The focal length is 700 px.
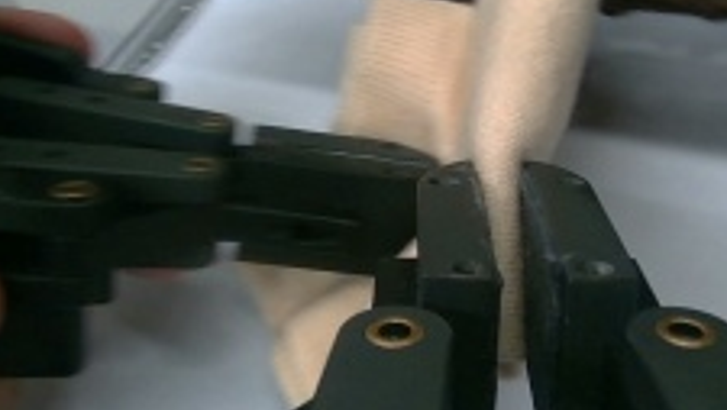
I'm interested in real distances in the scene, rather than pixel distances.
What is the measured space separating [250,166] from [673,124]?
0.10 m

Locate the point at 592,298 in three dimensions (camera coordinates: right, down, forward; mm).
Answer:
(24, 10, 72)

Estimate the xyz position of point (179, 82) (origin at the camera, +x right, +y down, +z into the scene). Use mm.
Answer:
(-63, -43, 251)

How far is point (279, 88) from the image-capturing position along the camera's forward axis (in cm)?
22.6

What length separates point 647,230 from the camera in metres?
0.14

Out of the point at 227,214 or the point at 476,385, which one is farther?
the point at 227,214

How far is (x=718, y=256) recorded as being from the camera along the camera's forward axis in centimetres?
13.2

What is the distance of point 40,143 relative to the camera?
0.412 feet

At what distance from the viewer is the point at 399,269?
0.09m

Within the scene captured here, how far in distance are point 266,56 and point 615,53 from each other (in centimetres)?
11.7

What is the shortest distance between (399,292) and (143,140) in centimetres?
7.2

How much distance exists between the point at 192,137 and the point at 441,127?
0.05 meters

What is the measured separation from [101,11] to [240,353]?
19.9 centimetres

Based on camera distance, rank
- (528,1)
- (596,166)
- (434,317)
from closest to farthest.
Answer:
(434,317), (528,1), (596,166)

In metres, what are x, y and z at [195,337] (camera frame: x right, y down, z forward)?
(-0.041, 0.033, 0.181)

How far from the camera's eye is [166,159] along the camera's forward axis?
0.13 metres

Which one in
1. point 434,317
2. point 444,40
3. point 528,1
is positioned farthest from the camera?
point 444,40

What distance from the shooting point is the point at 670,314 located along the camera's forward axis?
7.1 cm

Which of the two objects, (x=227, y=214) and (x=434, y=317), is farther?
(x=227, y=214)

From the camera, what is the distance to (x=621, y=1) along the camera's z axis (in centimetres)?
17.4

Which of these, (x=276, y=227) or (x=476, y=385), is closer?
(x=476, y=385)

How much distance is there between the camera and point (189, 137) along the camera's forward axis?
137 millimetres
